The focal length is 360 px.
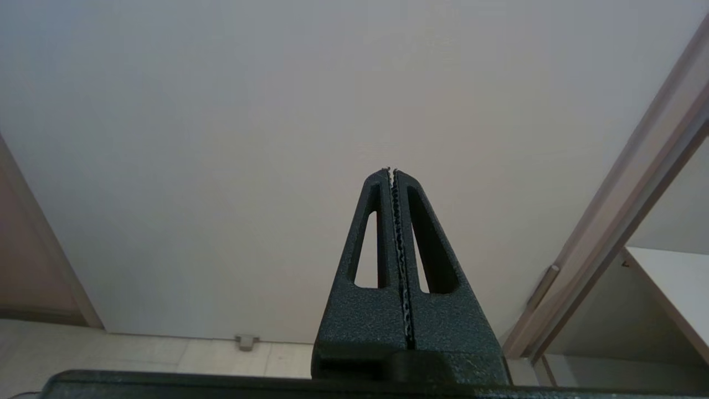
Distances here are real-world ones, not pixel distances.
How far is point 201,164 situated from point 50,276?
514 millimetres

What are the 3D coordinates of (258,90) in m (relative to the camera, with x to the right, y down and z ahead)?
(-0.127, -0.149, 0.471)

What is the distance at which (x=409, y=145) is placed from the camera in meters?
0.512

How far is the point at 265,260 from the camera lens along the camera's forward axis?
66.1 centimetres

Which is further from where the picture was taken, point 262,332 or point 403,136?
point 262,332

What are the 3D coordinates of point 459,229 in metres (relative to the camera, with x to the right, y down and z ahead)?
(0.179, 0.046, 0.605)

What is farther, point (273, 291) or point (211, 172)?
point (273, 291)

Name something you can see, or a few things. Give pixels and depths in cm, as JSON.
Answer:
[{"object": "door stop", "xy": [246, 341], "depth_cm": 80.1}]

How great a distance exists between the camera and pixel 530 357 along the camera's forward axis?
0.815 meters

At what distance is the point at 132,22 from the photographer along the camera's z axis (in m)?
0.427

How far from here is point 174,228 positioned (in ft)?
2.030

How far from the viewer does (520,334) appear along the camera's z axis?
0.767m

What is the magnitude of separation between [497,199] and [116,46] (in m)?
0.574

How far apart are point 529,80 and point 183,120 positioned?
47.0 cm

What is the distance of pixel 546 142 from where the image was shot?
50.1 cm

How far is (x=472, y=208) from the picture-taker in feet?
1.889

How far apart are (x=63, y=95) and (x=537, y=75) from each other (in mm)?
635

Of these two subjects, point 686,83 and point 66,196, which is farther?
point 66,196
